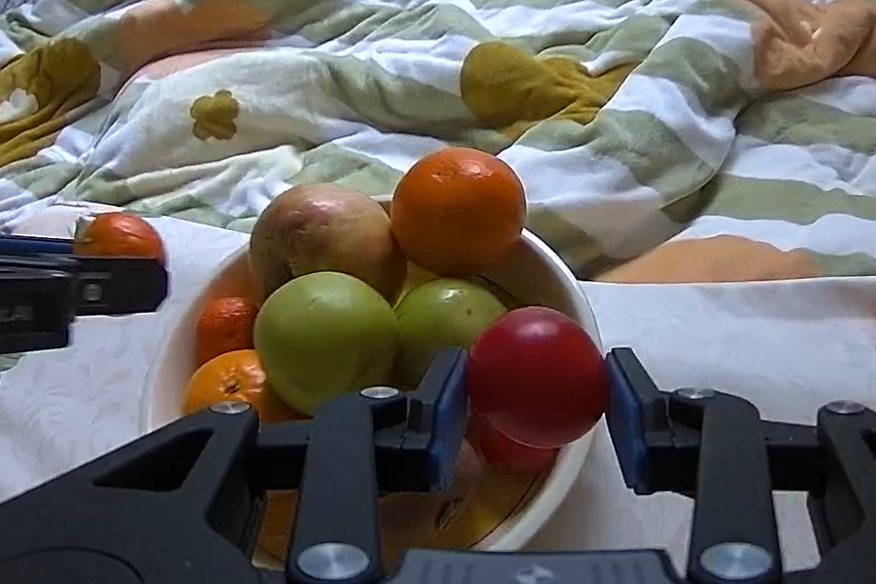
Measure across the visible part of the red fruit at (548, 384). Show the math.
Physical size ≈ 2.8 cm
Edges: (479, 337), (598, 418)
Apparent size = √((598 - 479)² + (418 - 337)²) = 144 px
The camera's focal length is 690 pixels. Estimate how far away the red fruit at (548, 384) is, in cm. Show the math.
Depth = focal length · physical size / apparent size = 690 · 2.8 / 144 = 13.4 cm
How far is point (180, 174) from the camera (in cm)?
69.1
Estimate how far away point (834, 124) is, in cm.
66.8
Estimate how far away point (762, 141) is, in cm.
66.5
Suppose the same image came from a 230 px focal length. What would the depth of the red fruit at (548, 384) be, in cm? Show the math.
Depth = focal length · physical size / apparent size = 230 · 2.8 / 144 = 4.5 cm
